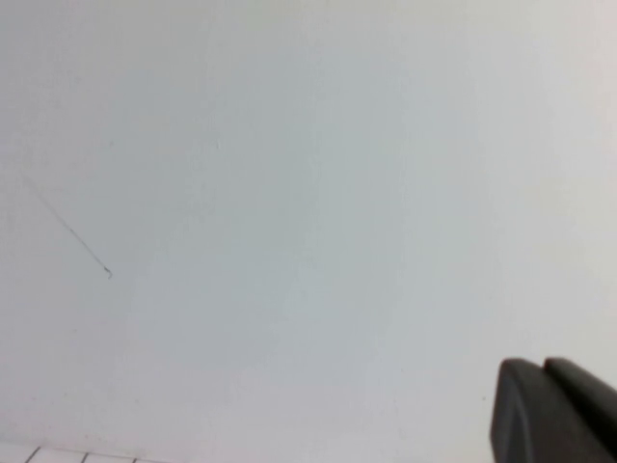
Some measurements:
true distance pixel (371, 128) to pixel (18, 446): 17.4 inches
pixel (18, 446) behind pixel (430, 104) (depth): 3.7 inches
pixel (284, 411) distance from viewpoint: 21.7 inches
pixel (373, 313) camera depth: 20.5 inches
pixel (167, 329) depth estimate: 20.5 inches
